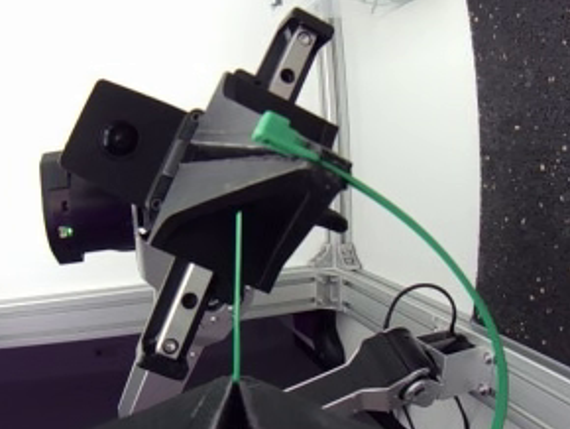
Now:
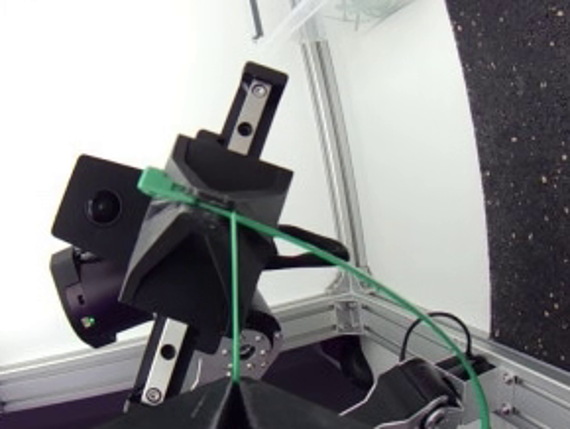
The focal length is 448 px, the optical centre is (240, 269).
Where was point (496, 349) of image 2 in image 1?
[477, 330]
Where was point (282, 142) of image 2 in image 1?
hidden
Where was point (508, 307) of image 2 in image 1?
[493, 290]
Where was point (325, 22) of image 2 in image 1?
[342, 1]
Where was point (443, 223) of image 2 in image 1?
[435, 204]
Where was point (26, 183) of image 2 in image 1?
[25, 120]
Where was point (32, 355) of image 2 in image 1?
[9, 293]
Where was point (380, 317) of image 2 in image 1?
[360, 294]
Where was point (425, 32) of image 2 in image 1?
[437, 22]
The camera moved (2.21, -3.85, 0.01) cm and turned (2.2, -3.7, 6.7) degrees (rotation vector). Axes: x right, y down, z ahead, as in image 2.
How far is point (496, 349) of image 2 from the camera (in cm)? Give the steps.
Match in image 1: (477, 330)
Lens distortion: too large to triangulate
Depth ≈ 45.5 cm
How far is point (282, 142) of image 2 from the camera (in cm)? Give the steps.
Match in image 1: hidden, so can't triangulate
Depth ≈ 78.9 cm
